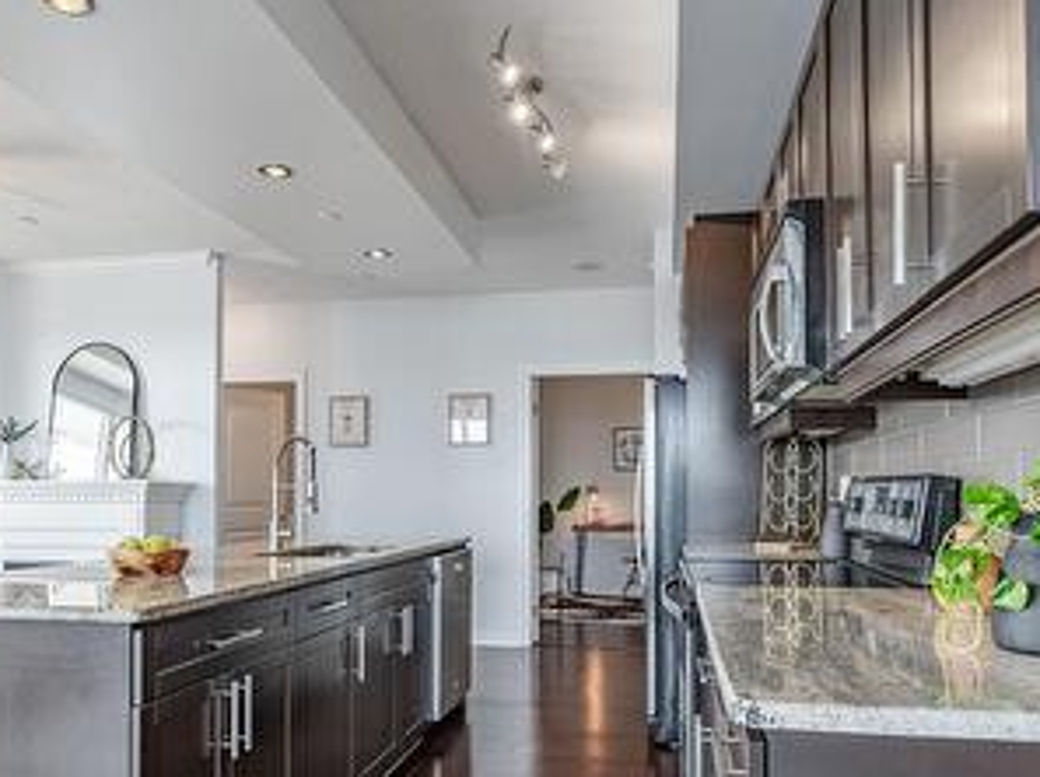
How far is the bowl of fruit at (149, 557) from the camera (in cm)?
252.5
